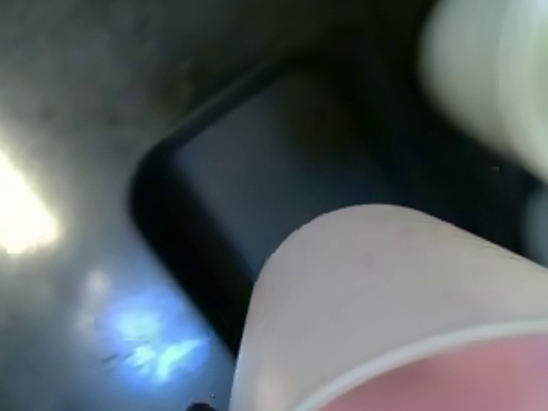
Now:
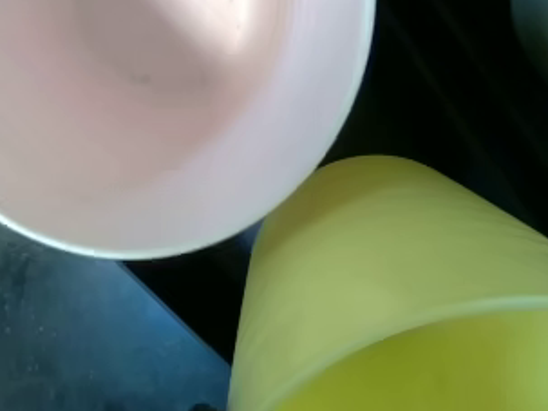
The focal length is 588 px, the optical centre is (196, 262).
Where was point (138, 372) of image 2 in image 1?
out of view
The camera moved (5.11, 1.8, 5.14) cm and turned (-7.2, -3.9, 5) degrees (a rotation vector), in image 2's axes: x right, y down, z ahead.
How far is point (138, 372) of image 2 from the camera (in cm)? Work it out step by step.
Same point in image 1: out of view, so can't triangulate
Depth by eye ≈ 21.2 cm
